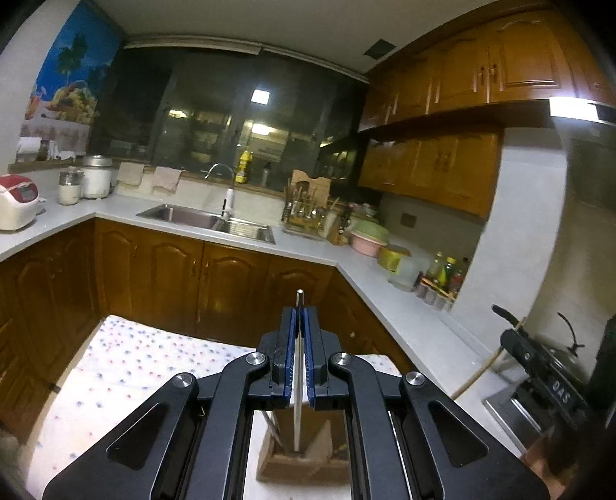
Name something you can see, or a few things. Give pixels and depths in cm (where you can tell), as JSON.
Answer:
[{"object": "rice cooker", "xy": [17, 204]}, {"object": "steel sink", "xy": [208, 219], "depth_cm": 144.0}, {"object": "dotted white cloth", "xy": [127, 369], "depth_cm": 33.5}, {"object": "brown wooden utensil holder", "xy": [297, 462]}, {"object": "metal chopstick", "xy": [298, 369]}, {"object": "white L-shaped counter", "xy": [347, 258]}]

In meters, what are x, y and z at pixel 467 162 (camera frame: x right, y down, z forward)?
(0.730, -0.386, 0.768)

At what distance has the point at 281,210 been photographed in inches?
65.25

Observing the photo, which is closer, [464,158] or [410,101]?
[464,158]

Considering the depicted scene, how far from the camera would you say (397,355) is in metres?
0.657

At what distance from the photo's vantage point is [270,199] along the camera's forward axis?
1627 millimetres

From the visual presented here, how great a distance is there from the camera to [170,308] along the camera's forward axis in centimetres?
120.9

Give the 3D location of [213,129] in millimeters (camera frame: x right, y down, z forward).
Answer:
(-637, -953, 1576)

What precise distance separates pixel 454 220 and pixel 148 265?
5.633 ft

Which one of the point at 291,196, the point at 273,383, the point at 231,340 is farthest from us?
the point at 291,196

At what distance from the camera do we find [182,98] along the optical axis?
144.5cm

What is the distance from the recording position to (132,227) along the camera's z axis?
1.024m

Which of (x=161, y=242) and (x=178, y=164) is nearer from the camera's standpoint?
(x=161, y=242)

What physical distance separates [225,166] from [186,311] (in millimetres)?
981

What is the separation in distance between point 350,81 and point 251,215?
1433mm

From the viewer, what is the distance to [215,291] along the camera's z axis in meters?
1.223

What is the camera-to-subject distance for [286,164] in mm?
1747

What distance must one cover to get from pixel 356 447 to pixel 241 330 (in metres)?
1.391
